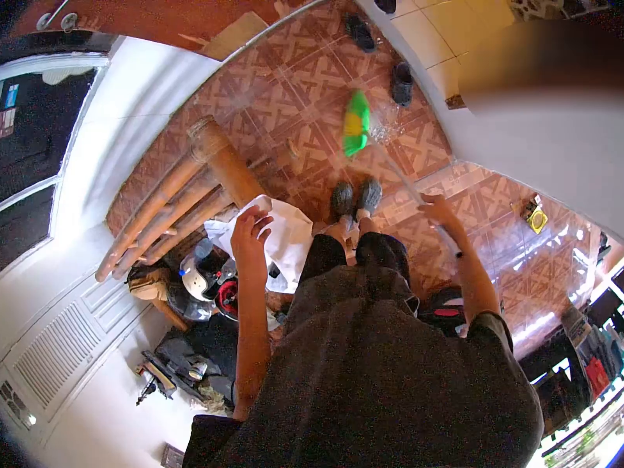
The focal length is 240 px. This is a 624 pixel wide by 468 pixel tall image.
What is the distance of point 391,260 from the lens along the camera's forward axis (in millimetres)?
700

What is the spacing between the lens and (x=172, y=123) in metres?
1.26

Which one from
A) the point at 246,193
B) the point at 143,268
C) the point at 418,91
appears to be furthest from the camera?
the point at 143,268

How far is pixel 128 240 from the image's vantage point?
3.118 ft

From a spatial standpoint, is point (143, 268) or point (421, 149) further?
point (143, 268)

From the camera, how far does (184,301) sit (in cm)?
139.4

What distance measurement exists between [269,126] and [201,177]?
0.53 metres

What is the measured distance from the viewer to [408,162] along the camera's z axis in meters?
1.17

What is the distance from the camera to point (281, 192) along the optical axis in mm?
1340

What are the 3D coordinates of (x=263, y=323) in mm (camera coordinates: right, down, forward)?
(-92, 169, 424)

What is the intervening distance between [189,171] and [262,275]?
0.56 m

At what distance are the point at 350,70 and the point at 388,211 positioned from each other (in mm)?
815

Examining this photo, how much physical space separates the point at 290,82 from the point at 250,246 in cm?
105.3

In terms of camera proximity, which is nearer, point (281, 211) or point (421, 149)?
point (281, 211)

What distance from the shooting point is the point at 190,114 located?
1.22 m

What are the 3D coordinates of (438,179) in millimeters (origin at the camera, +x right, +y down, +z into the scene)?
(706, -303, 1190)

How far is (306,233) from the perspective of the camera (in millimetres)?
797

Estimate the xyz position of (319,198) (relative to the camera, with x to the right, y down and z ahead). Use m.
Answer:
(0.040, -0.198, 1.319)

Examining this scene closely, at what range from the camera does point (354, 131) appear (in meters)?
1.14

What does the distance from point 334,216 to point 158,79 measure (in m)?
1.21

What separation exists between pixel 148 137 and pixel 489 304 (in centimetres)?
185.1

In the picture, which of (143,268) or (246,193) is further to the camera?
(143,268)

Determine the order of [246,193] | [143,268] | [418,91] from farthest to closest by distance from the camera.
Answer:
[143,268], [418,91], [246,193]
